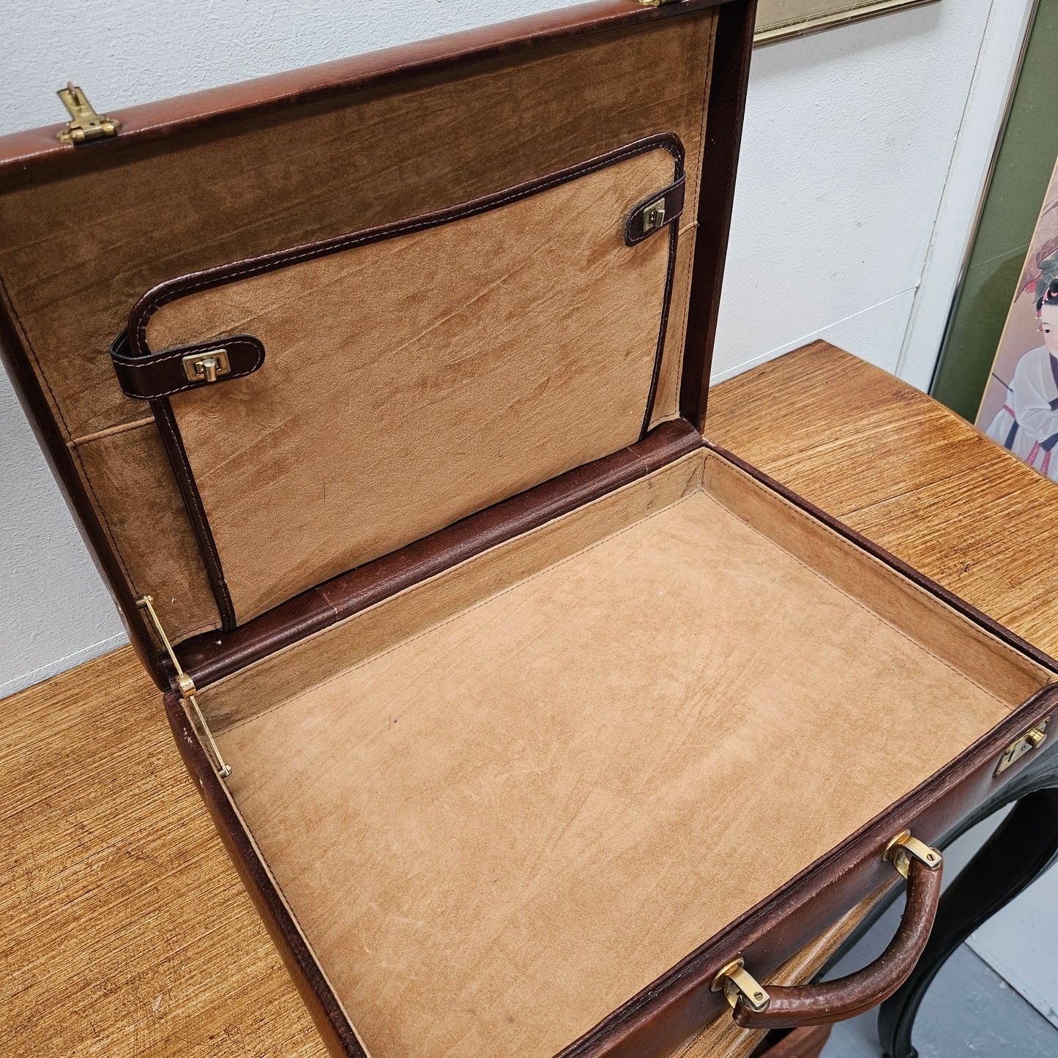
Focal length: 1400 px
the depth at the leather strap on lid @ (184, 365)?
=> 68.4 centimetres.
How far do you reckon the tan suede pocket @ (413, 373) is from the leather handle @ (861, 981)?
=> 39.2 centimetres.
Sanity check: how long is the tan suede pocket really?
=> 30.8 centimetres.
